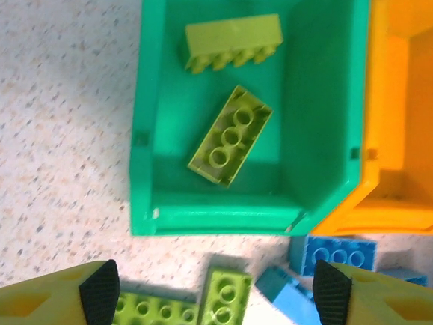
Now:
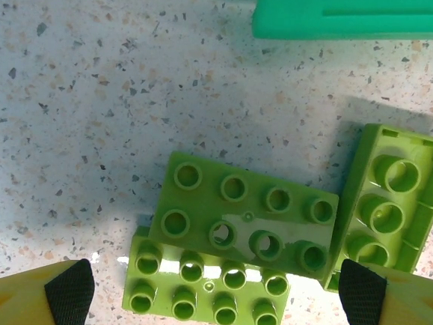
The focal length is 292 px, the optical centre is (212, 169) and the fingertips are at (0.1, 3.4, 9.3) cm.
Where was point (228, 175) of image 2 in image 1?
[140, 302]
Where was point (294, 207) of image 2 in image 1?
[174, 315]
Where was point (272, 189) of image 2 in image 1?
[162, 307]
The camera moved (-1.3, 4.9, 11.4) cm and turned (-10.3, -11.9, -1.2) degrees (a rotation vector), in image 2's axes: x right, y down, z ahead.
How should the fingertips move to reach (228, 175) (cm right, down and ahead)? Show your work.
In image 1: (140, 302)
Lens distortion: small
Corrected for the turn = (140, 302) rotated by (10.3, 11.9, 1.2) degrees = (203, 239)
Shift in y = 239 − 175 = 64 px
Pixels from centre = 239 − 169 = 70 px
Depth = (focal length × move down − pixels from centre × move ahead) / shift = (292 × 4.9 − 70 × 11.4) / 64 = (1430.8 − 798) / 64 = 632.8 / 64 = 9.9 cm
Right of the camera = (x − centre x) × depth / focal length = (228 − 212) × 9.9 / 292 = 0.5 cm
Down from the camera = (y − centre y) × depth / focal length = (175 − 169) × 9.9 / 292 = 0.2 cm
Offset = (right, down, depth) − fingertips = (0.5, 0.2, 9.9) − (0.1, 3.4, 9.3) = (0.4, -3.2, 0.6) cm
Would the fingertips close on that exact spot? no
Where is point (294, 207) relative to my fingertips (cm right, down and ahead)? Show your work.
In image 1: (174, 315)
Lens distortion: small
Corrected for the turn = (174, 315) rotated by (10.3, 11.9, 1.2) degrees = (233, 253)
Shift in x = 233 − 294 = -61 px
Pixels from centre = 233 − 212 = 21 px
Depth = (focal length × move right − pixels from centre × move ahead) / shift = (292 × (-1.3) − 21 × 11.4) / (-61) = (-379.6 − 239.4) / (-61) = -619 / (-61) = 10.1 cm
Right of the camera = (x − centre x) × depth / focal length = (294 − 212) × 10.1 / 292 = 2.8 cm
Down from the camera = (y − centre y) × depth / focal length = (207 − 169) × 10.1 / 292 = 1.3 cm
Offset = (right, down, depth) − fingertips = (2.8, 1.3, 10.1) − (0.1, 3.4, 9.3) = (2.7, -2.1, 0.8) cm
Would the fingertips close on that exact spot? no
